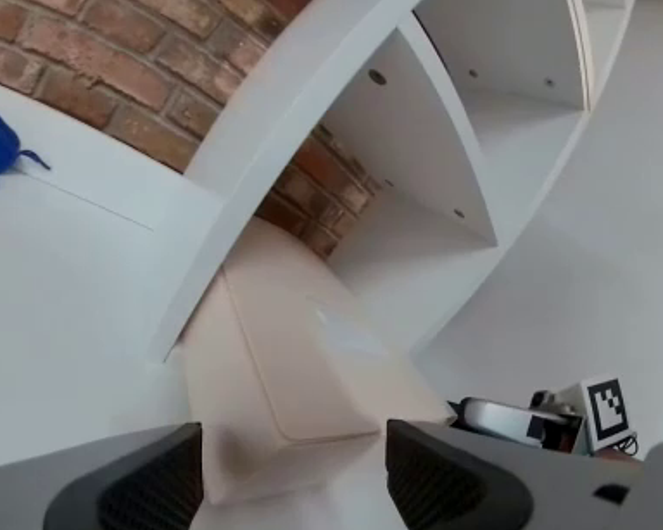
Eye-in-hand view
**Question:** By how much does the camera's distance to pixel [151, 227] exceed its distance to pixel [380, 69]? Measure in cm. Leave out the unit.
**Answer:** 13.2

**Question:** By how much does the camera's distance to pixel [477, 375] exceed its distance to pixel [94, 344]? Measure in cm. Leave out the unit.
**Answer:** 40.5

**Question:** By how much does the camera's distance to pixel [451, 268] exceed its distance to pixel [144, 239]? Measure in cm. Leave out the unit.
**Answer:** 5.3

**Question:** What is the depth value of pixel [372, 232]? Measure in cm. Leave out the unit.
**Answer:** 42.8

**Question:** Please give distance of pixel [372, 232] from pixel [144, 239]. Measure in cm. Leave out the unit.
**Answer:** 33.1

